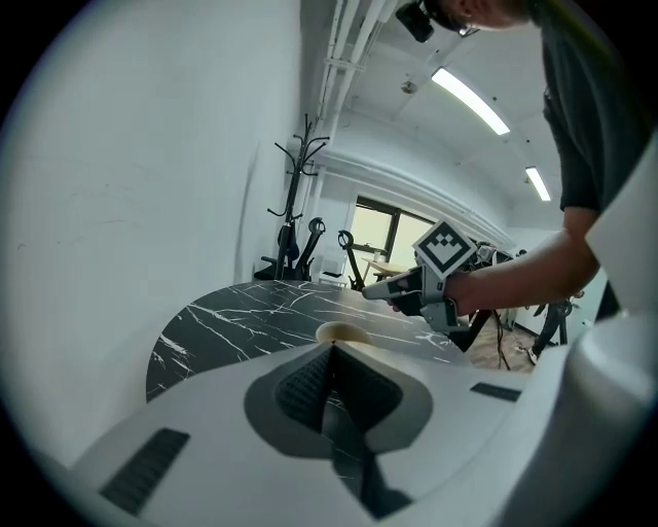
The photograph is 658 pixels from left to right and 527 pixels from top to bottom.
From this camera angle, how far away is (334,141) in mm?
2000

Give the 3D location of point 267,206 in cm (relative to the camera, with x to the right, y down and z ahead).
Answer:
(-65.1, -61.7, 152.8)

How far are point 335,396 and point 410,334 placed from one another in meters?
0.350

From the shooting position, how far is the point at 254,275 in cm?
153.7

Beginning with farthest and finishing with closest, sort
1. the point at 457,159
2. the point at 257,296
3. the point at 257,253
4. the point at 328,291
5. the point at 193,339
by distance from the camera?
the point at 457,159 > the point at 257,253 > the point at 328,291 > the point at 257,296 > the point at 193,339

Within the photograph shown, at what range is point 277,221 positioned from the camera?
2105 millimetres

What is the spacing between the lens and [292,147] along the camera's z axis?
1731 millimetres

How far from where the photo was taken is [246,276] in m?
1.301

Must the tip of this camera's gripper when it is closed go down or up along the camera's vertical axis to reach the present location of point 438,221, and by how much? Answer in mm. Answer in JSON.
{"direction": "up", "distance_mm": 113}

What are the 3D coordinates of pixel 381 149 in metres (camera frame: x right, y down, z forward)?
(0.859, -1.867, 2.113)

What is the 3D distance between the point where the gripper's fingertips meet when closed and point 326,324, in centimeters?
22.7

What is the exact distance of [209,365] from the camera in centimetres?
18.7

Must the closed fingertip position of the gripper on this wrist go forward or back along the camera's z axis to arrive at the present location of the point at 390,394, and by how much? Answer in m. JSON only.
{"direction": "back", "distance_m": 0.057}

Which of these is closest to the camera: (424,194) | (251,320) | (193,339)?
(193,339)

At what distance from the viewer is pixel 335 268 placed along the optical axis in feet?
8.019

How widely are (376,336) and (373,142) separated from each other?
2.804 m

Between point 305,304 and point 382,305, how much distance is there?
0.347 metres

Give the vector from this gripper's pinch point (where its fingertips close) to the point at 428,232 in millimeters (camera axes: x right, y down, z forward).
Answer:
(131, -99, 84)

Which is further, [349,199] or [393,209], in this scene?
[393,209]

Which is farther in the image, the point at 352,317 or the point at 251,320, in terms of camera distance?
the point at 352,317

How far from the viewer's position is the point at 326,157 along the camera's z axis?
5.939 ft

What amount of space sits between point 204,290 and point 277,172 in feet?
4.789

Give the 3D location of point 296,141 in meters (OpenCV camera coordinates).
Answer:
(-0.417, -1.581, 1.665)

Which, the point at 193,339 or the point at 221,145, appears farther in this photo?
the point at 221,145

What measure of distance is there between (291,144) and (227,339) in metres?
2.214

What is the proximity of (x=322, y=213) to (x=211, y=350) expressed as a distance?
7.616ft

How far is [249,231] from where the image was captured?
1196mm
